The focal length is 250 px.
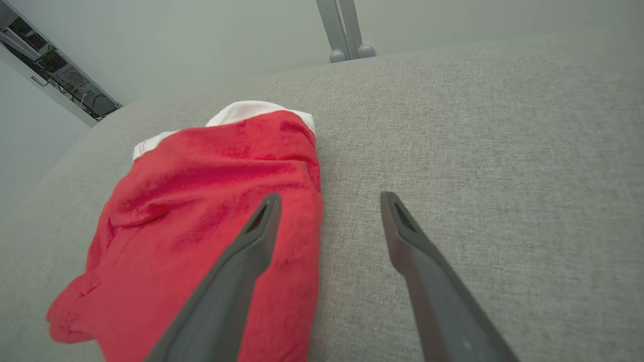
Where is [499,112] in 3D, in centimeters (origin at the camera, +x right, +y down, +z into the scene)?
(12.5, -4.7, 17.2)

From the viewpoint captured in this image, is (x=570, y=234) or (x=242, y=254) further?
(x=570, y=234)

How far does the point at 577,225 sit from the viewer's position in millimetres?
118

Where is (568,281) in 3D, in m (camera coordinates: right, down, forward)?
(0.111, 0.046, 0.106)

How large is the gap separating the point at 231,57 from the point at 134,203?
2.153ft

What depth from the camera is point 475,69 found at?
211mm

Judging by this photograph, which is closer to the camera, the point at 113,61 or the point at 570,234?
the point at 570,234

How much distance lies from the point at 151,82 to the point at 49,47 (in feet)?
1.371

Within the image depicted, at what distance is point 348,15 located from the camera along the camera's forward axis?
20.48 inches

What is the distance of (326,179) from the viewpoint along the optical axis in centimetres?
18.3

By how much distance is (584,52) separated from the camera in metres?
0.185

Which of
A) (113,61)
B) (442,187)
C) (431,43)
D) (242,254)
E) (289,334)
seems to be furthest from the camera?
(113,61)

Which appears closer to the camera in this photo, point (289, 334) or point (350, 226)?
point (289, 334)

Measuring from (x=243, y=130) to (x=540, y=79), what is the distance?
0.719ft

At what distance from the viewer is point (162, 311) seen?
115 mm

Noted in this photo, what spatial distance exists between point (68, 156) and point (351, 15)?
60.7cm

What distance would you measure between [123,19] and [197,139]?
836mm

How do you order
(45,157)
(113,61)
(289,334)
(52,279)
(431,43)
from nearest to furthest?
(289,334) → (52,279) → (431,43) → (45,157) → (113,61)

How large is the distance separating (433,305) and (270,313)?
0.240 ft

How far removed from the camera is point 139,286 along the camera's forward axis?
0.127m

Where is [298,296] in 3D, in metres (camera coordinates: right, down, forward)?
(-0.011, 0.055, 0.117)

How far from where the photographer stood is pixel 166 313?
0.374ft

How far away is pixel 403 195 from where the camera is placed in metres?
0.156
